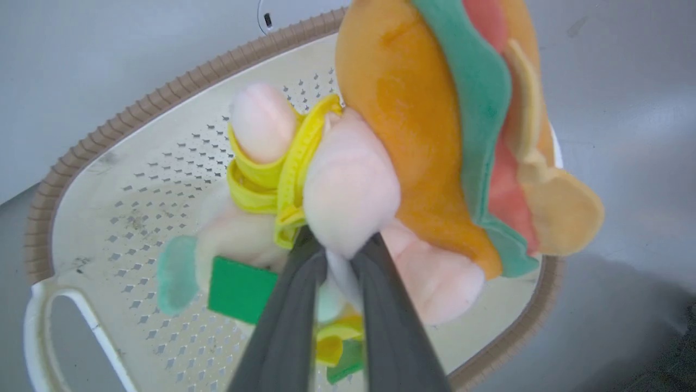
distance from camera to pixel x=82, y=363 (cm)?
around 15.4 cm
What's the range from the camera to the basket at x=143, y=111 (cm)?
around 15.7 cm
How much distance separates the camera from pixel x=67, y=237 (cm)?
around 16.3 cm
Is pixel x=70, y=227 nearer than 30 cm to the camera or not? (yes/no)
yes
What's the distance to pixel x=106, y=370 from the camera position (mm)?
around 165 mm
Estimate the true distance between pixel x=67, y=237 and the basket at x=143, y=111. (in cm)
around 9.6 cm
